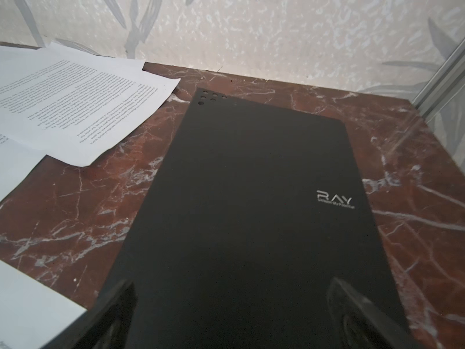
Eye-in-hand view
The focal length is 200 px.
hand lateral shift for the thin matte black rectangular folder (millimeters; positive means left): -27
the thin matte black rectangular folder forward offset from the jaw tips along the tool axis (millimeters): 90
